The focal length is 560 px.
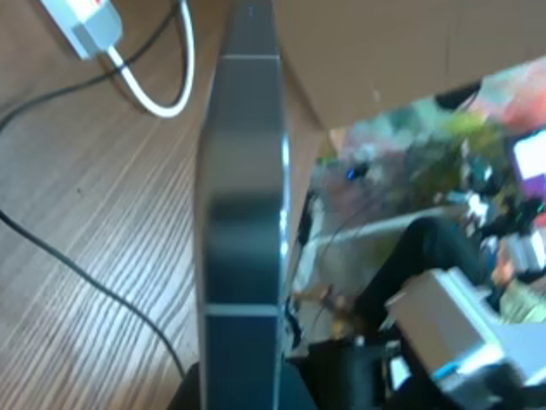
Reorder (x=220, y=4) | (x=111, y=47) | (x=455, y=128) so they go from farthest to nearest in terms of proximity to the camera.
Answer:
(x=455, y=128)
(x=220, y=4)
(x=111, y=47)

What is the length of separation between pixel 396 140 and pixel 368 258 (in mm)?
578

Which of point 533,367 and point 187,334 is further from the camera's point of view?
point 187,334

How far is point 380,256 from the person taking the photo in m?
2.623

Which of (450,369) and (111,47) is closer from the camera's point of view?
(450,369)

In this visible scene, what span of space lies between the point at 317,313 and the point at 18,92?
206.4cm

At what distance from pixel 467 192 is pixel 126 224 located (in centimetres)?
200.6

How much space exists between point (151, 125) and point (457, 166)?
82.72 inches

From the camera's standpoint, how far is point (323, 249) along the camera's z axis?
274.9 centimetres

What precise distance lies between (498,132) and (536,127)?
0.158m

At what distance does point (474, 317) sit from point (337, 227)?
8.490ft

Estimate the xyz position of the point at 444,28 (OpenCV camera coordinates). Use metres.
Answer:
(0.252, -0.260, 0.831)

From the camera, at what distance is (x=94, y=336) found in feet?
1.426

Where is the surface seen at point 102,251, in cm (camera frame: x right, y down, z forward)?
(-14.3, 3.9, 46.4)

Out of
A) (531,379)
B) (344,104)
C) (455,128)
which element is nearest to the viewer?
(531,379)

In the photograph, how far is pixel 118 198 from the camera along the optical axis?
0.493 metres

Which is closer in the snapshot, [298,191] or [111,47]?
[111,47]

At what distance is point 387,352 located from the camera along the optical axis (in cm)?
52.0

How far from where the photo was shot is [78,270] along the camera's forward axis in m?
0.433

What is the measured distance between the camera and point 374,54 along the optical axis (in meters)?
0.886

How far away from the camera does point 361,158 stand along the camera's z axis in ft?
9.225

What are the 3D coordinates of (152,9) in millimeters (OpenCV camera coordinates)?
(-133, -215, 605)

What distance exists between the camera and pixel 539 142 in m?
2.418
